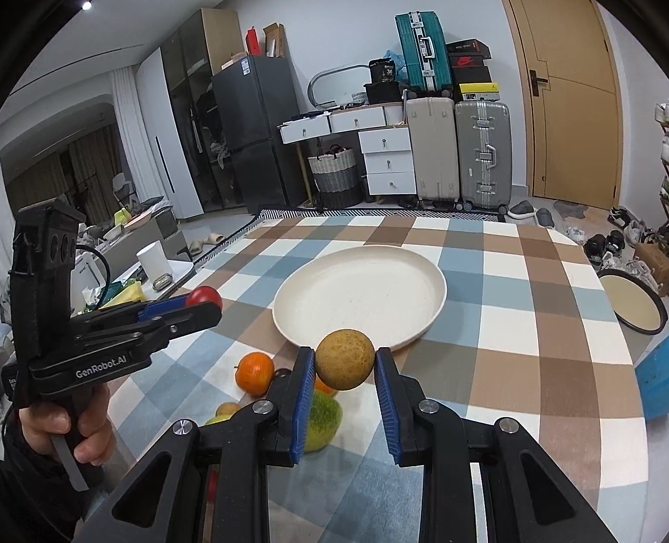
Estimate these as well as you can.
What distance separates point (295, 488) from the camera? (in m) 0.140 m.
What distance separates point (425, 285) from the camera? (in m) 0.295 m.
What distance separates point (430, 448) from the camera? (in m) 0.056 m.
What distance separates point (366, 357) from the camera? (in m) 0.104 m.
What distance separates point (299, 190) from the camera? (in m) 2.320 m.
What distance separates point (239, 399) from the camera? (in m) 0.217 m.
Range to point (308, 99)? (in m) 2.061 m.
